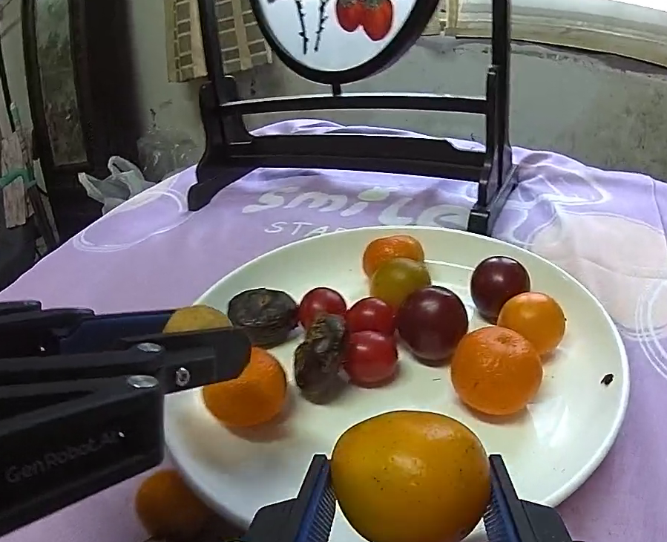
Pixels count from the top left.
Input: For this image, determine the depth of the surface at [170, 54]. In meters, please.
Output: 1.124 m.
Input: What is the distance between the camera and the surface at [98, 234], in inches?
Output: 19.6 in.
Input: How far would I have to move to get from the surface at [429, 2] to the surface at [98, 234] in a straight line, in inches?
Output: 16.7 in.
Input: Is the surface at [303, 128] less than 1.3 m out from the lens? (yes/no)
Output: Yes.
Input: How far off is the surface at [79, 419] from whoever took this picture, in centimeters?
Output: 6.7 cm.
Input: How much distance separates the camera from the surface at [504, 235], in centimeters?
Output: 37.6 cm.
